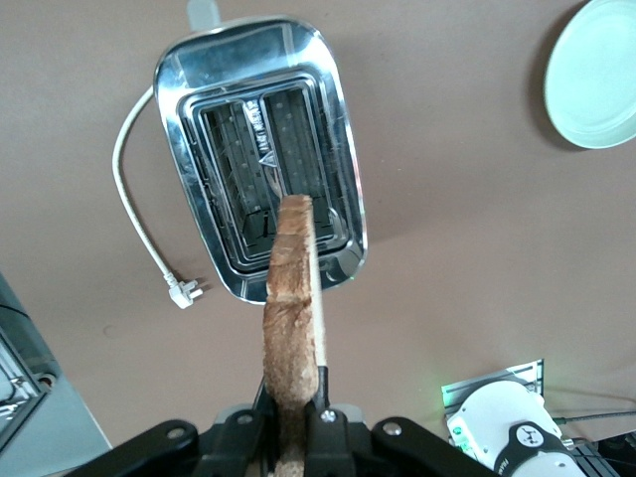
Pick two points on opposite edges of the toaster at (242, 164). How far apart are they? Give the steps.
Real size ≈ 15.2 cm
Edge pixels: (181, 181), (352, 136)
Size in pixels = sqrt((352 - 181)^2 + (181 - 136)^2) = 177 px
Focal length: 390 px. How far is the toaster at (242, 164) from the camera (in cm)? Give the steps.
Depth = focal length * real size / size in pixels = 390 * 15.2 / 177 = 33.5 cm
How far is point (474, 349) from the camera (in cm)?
67.4
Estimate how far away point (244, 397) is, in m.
0.648
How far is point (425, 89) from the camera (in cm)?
50.3
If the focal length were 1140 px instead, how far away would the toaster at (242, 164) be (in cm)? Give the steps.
Depth = focal length * real size / size in pixels = 1140 * 15.2 / 177 = 97.9 cm
